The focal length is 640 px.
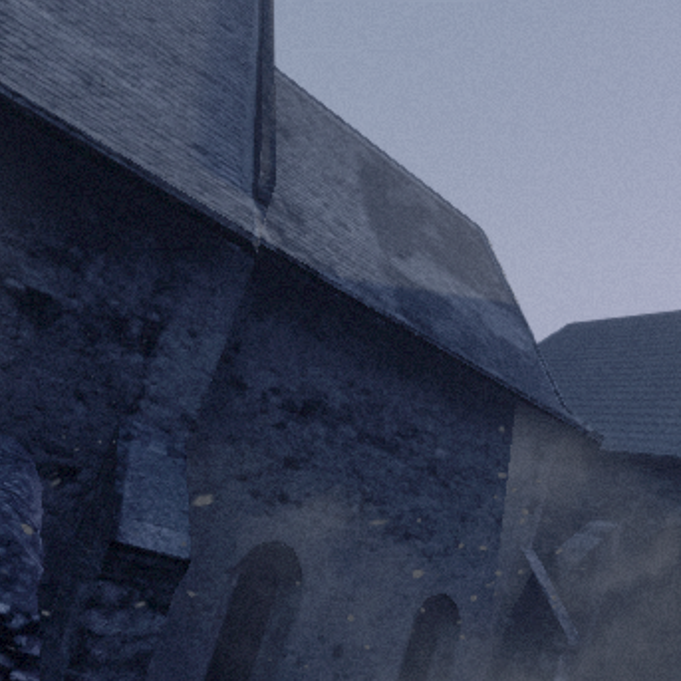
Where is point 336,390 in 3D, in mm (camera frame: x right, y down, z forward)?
(-25, 666, 8121)

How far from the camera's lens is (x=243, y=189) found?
7.60 metres

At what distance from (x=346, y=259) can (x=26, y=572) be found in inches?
244

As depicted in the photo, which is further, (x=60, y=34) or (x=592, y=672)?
(x=592, y=672)

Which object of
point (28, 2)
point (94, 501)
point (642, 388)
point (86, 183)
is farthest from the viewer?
point (642, 388)

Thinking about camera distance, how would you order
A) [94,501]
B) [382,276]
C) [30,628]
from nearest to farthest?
[30,628] < [94,501] < [382,276]

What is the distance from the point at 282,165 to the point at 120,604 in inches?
252

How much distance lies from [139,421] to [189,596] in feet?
6.84

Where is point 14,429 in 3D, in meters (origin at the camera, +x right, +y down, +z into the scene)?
(-2.90, 0.85, 5.94)

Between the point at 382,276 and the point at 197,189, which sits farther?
the point at 382,276

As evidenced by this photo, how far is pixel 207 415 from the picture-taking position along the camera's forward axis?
723 cm

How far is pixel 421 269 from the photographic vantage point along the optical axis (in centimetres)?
1039

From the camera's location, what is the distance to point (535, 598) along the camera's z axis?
906 centimetres

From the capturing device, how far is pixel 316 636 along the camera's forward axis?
25.0ft

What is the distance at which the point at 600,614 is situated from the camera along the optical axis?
10.6 meters

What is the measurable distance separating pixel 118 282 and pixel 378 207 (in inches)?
215

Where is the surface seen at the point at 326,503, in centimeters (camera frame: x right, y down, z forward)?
(-16, 209, 789)

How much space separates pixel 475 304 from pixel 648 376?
5407 millimetres

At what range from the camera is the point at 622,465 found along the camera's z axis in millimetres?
11604

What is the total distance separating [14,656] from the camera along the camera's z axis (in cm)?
274

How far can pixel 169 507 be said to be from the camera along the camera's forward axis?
18.8ft

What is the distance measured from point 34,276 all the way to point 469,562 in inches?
264

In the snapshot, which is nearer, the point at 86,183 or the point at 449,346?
the point at 86,183
